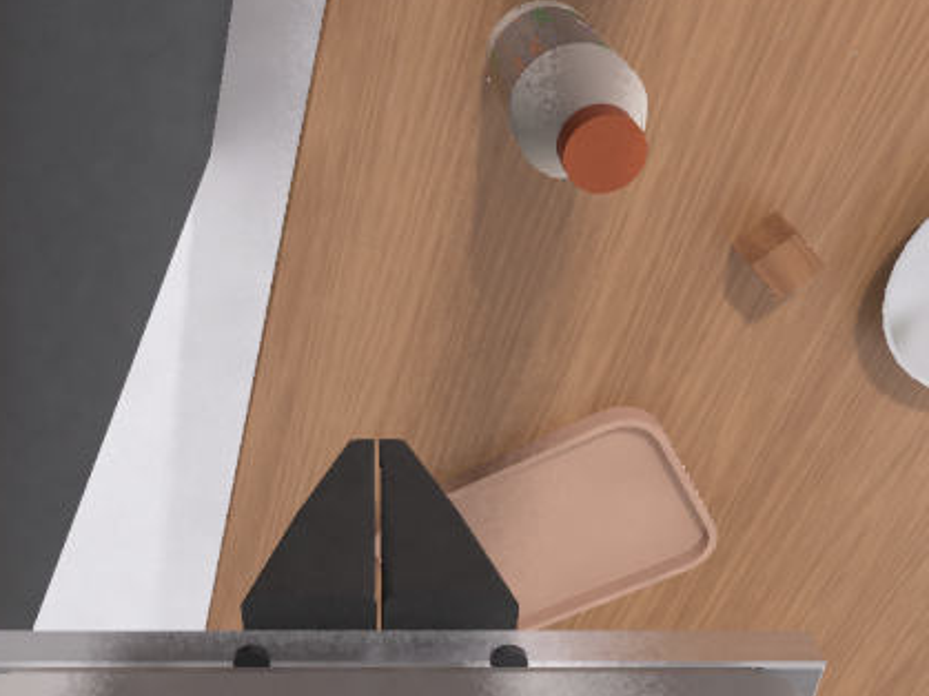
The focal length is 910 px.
To line up with point column 907, row 67, the gripper must shift right.
The tray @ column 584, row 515 sits 449 millimeters from the gripper's fingertips.
The bottle lies roughly 207 millimeters from the fingertips.
The lateral shift required before the jaws line up with the block is 208 millimeters right.
The distance separating point column 58, row 174 from the fingertips is 353 millimeters.
In the pointing direction, the distance still to close between the jaws and the block is 277 millimeters.
Point column 907, row 67 lies ahead of the gripper tips, along the gripper axis, by 307 millimeters.
